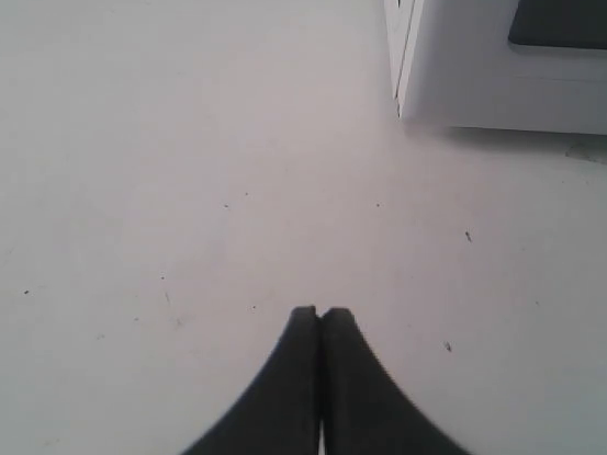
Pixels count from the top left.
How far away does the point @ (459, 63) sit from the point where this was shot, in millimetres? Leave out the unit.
322
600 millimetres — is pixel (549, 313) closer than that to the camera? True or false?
true
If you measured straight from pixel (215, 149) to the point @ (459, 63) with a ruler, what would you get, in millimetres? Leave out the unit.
164
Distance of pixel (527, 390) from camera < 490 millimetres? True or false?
true
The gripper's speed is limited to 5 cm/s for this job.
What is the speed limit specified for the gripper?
The specified speed limit for the gripper is 5 cm/s.
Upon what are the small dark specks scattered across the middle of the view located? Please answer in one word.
Surface
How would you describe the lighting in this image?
The lighting is soft and diffuse, without harsh glare.
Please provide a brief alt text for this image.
A dark gripper points towards a pale, speckled surface, with a grey object bearing a black section at the upper right.
